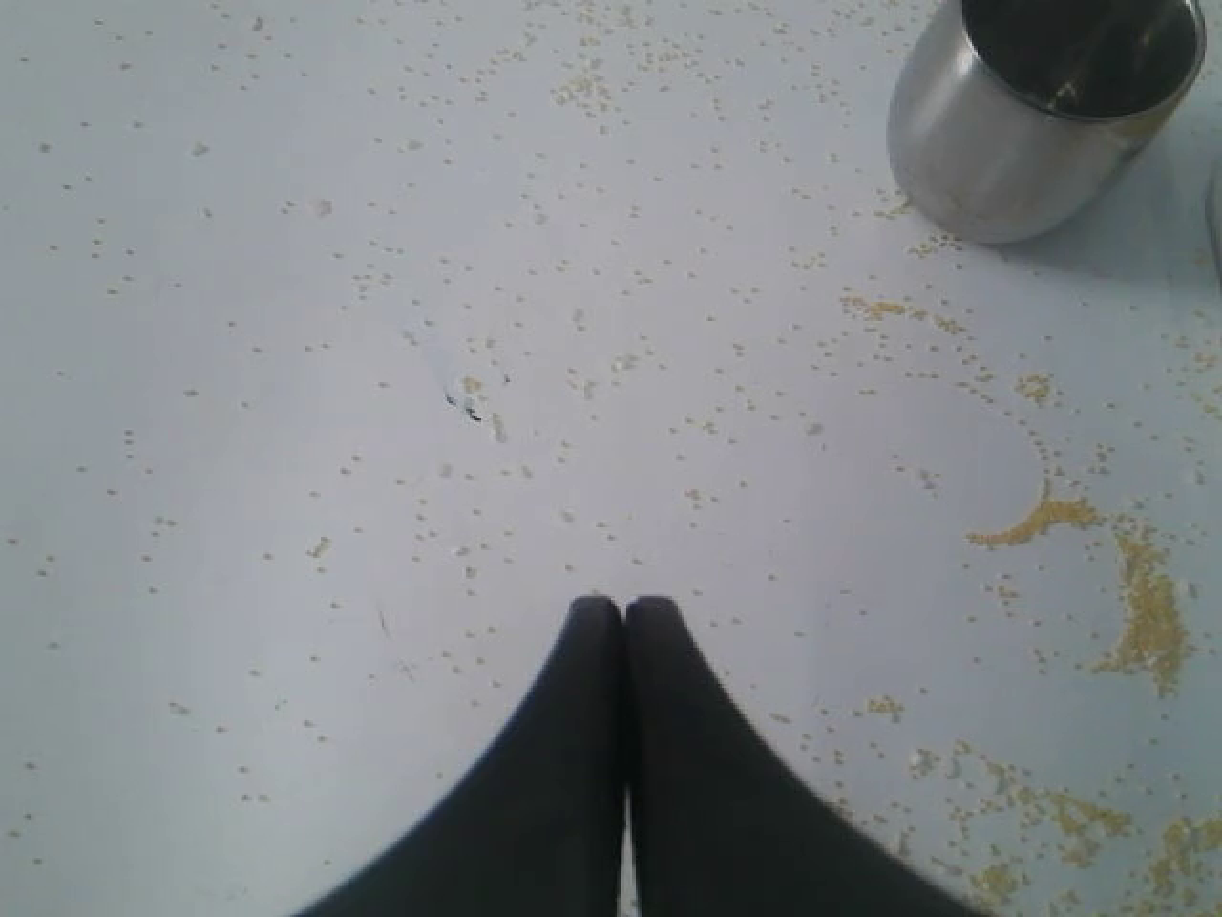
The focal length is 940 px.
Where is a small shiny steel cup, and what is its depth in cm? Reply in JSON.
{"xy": [1024, 104], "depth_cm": 24.9}
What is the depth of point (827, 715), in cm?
26.8
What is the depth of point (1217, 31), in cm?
34.3
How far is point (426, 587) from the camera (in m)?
0.277
